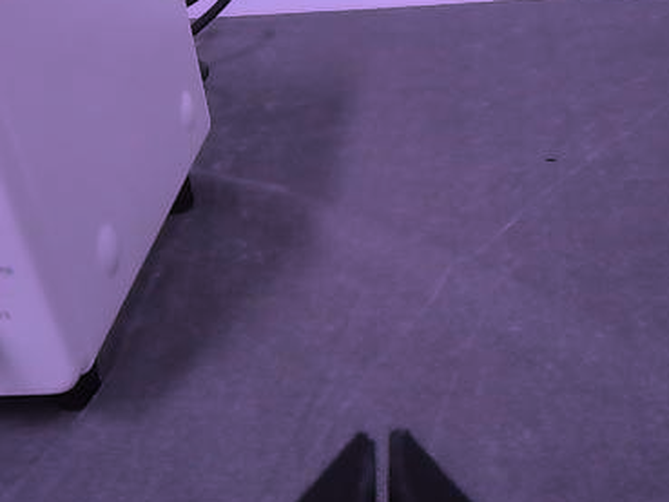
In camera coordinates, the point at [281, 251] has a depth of 39.2 centimetres.
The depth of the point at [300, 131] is 50.7 centimetres.
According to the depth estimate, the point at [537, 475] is 26.0 centimetres from the camera.
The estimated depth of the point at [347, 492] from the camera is 9.9 centimetres.
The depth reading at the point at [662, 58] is 54.2 centimetres.
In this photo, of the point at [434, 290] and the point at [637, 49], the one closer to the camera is the point at [434, 290].
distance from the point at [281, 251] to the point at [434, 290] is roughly 8.1 centimetres
